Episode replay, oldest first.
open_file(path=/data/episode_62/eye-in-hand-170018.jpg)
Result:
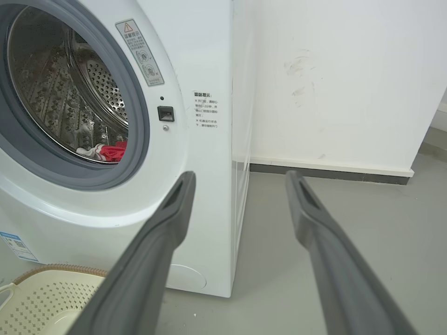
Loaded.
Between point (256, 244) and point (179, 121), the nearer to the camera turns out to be point (179, 121).
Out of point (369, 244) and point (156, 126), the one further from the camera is point (369, 244).
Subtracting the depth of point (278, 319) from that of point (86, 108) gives 117 millimetres.
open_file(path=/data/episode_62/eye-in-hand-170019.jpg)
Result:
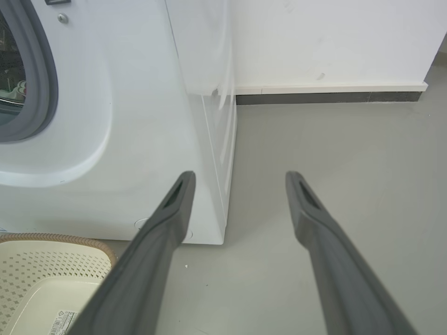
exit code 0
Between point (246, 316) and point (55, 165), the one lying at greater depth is point (246, 316).
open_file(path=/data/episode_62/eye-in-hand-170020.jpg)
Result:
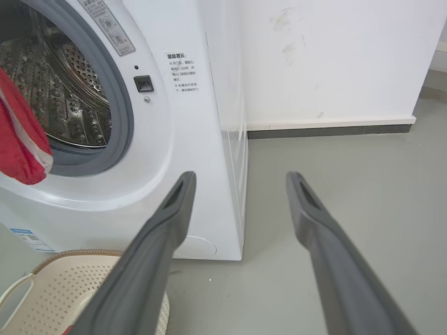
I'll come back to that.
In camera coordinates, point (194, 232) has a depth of 507 millimetres.
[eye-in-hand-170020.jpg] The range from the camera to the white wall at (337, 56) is 762 millimetres.
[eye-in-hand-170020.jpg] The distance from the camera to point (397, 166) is 765 millimetres.
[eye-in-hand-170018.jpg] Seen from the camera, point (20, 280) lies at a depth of 467 millimetres.
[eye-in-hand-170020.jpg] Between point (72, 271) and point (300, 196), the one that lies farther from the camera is point (72, 271).
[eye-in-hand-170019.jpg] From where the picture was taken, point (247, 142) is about 752 millimetres away.
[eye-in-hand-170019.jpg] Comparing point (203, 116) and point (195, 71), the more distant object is point (203, 116).
